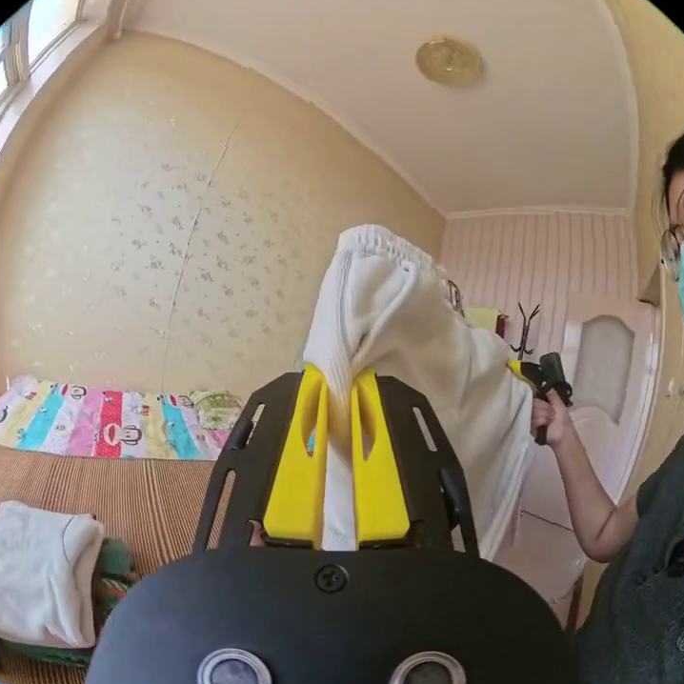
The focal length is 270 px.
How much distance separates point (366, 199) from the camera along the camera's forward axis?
2.489 meters

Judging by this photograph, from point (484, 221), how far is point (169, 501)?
3.971m

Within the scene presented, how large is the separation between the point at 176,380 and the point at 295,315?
1.041 m

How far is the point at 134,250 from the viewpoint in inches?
53.33

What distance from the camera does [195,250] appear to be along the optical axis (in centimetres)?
161.4

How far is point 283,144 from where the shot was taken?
6.132 feet

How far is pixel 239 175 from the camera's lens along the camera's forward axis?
170.7cm

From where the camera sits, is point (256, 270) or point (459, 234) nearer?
point (256, 270)

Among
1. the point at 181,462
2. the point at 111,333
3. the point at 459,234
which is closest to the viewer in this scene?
the point at 181,462

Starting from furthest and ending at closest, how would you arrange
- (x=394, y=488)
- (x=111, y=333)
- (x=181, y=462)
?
(x=111, y=333), (x=181, y=462), (x=394, y=488)

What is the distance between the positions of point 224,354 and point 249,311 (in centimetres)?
36.6

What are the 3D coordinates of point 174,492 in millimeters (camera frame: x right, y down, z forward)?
(-613, 526, 761)

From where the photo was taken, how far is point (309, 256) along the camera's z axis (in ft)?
7.171

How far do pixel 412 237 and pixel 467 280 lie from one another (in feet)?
2.774

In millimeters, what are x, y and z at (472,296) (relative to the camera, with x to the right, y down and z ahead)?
(1551, -564, 2968)

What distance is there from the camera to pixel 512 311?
2616 millimetres

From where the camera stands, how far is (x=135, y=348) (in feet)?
4.677

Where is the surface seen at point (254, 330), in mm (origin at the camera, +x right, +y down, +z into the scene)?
(-655, -97, 1963)

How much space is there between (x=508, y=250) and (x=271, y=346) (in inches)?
112.42

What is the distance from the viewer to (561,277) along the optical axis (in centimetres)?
228.3

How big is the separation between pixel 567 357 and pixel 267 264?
2884mm

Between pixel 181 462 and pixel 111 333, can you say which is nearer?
pixel 181 462
